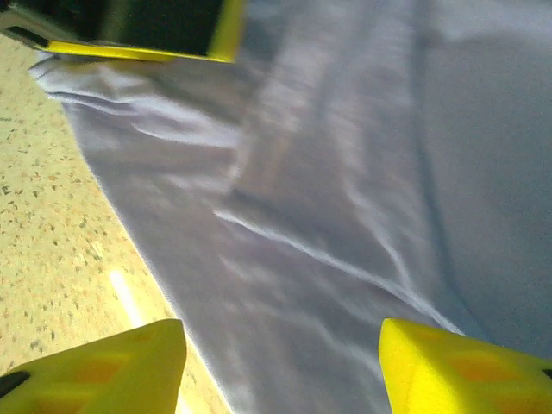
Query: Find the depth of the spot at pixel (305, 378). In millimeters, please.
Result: 160 mm
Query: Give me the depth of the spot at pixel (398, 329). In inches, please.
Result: 3.2 in
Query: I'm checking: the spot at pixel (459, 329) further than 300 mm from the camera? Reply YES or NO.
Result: NO
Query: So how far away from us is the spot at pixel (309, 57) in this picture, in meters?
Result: 0.190 m
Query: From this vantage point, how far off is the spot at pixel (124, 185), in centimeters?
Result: 18.3 cm
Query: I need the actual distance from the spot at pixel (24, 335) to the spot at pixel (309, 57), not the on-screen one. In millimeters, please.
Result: 212 mm
